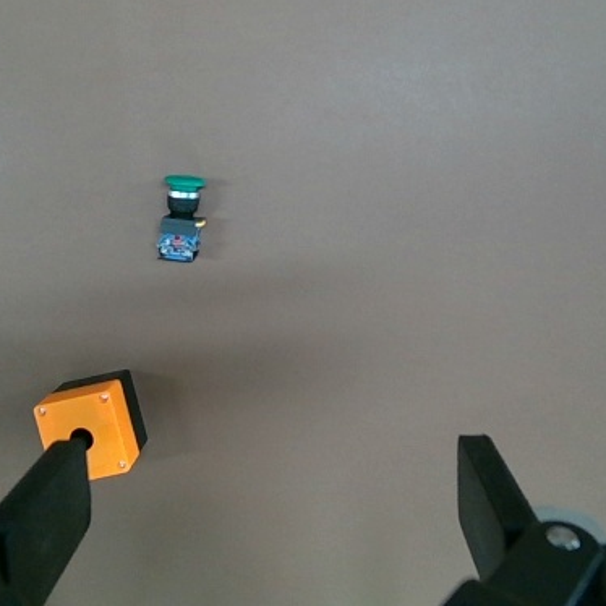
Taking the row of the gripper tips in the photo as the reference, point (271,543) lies below it.
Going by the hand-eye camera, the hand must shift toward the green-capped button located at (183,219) up.
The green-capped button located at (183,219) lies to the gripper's left.
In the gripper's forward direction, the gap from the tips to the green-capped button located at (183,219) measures 43.0 cm.
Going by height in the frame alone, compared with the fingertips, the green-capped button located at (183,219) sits higher.
